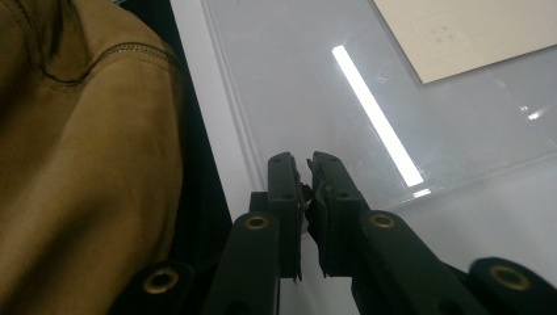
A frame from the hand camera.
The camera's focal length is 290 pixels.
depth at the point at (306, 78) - 141 millimetres
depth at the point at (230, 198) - 105 millimetres
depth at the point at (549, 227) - 110 millimetres
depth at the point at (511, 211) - 113 millimetres
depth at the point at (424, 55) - 141 millimetres
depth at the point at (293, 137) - 115 millimetres
